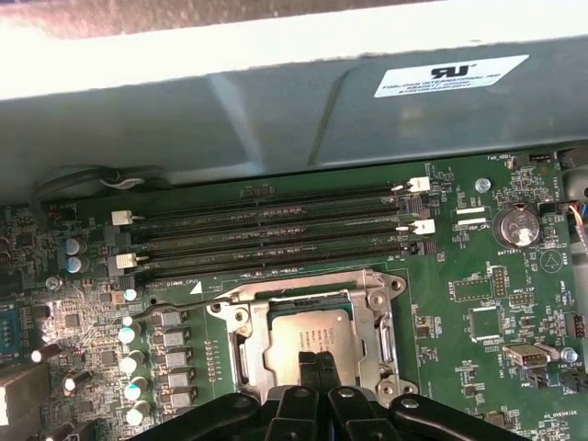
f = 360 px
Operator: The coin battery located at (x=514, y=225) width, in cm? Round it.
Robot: Looks like 2 centimeters.
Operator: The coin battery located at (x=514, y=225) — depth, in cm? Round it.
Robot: About 19 centimeters from the camera.
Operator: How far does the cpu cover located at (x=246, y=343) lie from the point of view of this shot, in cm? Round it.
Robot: 18 centimeters from the camera.
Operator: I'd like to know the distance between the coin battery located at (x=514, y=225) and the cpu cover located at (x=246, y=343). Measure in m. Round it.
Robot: That's roughly 0.15 meters.
